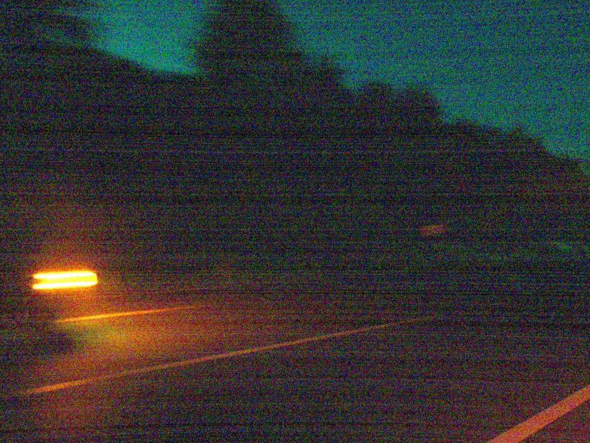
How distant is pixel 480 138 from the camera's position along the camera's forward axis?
156ft

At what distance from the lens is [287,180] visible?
95.0 ft

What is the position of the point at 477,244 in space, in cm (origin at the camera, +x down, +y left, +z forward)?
(143, -1194, 2987)

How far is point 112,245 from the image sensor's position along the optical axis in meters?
16.1

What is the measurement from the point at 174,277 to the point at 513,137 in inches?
1671

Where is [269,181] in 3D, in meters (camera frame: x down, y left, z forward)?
(-2.30, 1.53, 27.82)

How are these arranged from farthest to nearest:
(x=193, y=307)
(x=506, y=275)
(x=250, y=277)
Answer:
1. (x=506, y=275)
2. (x=250, y=277)
3. (x=193, y=307)

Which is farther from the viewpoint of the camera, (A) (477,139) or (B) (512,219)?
(A) (477,139)

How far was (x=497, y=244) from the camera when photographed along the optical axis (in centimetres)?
2880

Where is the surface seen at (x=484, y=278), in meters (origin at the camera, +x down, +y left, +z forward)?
(1.97, -6.88, 16.61)

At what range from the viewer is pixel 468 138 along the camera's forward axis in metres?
47.1

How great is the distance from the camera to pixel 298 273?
55.4ft

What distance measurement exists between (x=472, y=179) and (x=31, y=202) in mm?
34659

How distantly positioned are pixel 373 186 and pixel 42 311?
27.5 meters

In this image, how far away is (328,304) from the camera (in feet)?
33.0

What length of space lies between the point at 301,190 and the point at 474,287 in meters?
15.7

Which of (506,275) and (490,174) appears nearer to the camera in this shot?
(506,275)

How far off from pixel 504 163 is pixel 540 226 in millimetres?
6575

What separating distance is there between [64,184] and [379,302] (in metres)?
14.4

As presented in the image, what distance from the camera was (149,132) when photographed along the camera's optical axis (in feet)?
74.4

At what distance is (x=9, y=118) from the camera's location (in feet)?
64.0

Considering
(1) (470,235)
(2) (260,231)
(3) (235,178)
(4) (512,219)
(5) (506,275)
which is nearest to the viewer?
(5) (506,275)

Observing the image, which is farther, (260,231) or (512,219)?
(512,219)
